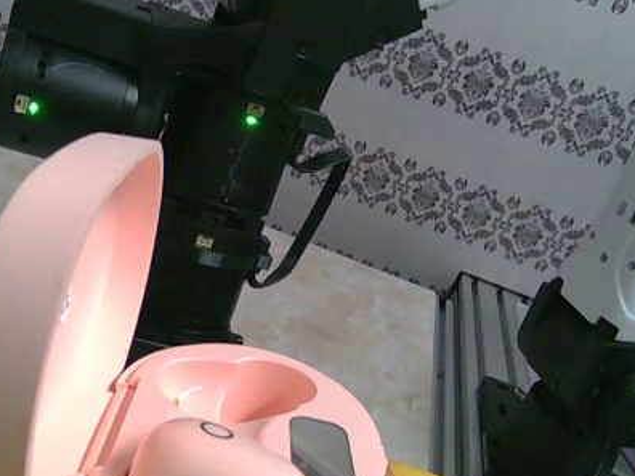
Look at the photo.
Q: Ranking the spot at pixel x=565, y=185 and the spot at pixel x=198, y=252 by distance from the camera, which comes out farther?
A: spot at pixel x=565, y=185
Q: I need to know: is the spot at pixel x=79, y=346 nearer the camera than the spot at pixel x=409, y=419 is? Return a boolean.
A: True
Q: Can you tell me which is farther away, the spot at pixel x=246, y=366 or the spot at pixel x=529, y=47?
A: spot at pixel x=529, y=47
